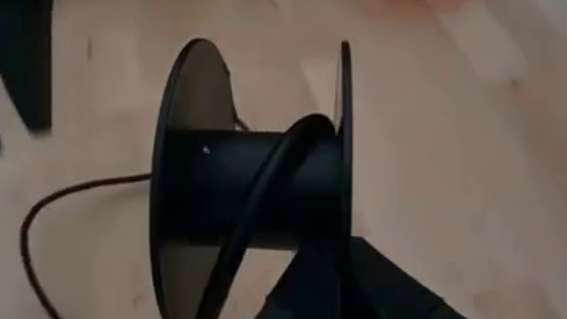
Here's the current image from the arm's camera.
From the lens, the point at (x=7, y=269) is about 320 millimeters away.
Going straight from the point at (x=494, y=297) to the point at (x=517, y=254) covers 34 millimeters.
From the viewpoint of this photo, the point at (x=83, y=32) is 462 millimeters away.
